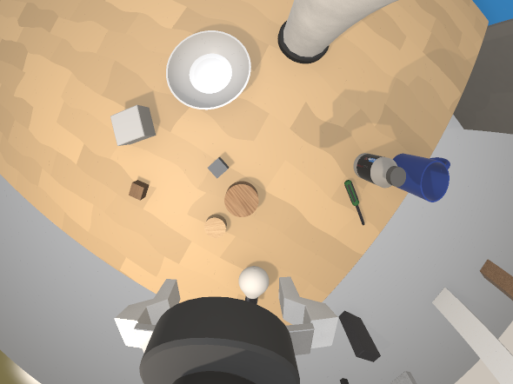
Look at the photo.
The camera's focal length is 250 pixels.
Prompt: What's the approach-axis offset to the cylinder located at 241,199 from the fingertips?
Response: about 24.7 cm

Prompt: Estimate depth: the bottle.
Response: about 34.0 cm

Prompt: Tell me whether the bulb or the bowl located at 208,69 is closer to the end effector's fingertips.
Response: the bulb

